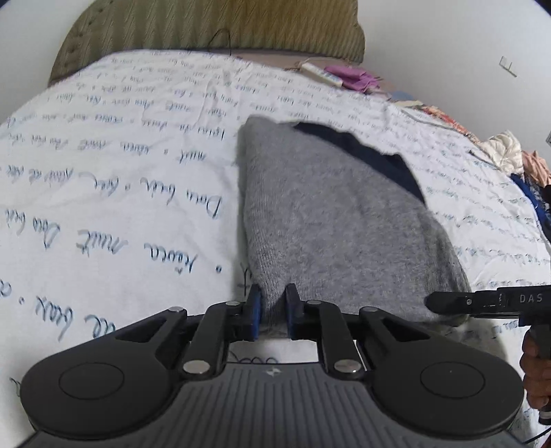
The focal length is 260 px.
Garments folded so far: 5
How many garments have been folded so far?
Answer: 5 garments have been folded so far.
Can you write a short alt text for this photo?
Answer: A black gripper holds the edge of a grey cloth spread out over a patterned bed.
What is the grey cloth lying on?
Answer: The grey cloth is lying on the bed, on top of the patterned sheet.
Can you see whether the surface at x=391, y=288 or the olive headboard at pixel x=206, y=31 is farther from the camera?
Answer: The olive headboard at pixel x=206, y=31.
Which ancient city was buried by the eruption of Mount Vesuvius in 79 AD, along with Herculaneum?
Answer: Pompeii was buried by that eruption along with Herculaneum.
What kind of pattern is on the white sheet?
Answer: It has a small dark floral or leafy sprig print scattered all over it.
